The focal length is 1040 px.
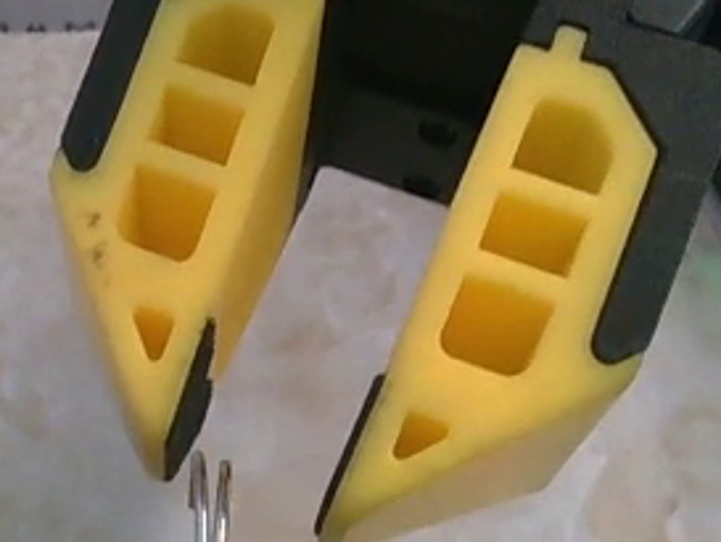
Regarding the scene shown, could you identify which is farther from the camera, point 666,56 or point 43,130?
point 43,130

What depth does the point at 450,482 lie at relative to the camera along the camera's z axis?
0.394 ft

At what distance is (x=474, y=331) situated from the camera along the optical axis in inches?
5.01

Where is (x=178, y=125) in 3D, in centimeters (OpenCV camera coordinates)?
(-2.3, -1.9, 13.1)

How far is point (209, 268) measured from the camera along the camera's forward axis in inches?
4.80

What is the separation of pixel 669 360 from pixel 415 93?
0.25m

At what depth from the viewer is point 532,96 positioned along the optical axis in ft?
0.42

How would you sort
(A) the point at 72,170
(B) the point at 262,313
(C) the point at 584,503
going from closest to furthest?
1. (A) the point at 72,170
2. (C) the point at 584,503
3. (B) the point at 262,313

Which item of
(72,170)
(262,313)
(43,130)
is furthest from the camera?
(43,130)

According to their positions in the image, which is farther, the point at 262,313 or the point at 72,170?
the point at 262,313

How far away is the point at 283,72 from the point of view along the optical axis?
128 mm

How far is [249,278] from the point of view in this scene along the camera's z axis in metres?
0.14

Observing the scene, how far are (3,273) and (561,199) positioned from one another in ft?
1.08

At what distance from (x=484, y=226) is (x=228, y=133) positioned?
34mm

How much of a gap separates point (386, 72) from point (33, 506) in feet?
0.69

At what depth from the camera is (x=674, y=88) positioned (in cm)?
12.8

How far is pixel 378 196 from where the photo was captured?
46.6cm

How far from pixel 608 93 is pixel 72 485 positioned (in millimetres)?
247

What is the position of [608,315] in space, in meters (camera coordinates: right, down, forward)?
(0.027, 0.005, 0.121)

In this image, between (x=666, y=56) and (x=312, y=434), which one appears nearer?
(x=666, y=56)

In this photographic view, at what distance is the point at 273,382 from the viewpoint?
36.7 cm

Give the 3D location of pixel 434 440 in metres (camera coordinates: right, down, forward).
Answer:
(0.008, 0.019, 0.120)

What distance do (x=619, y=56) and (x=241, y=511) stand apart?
0.746ft
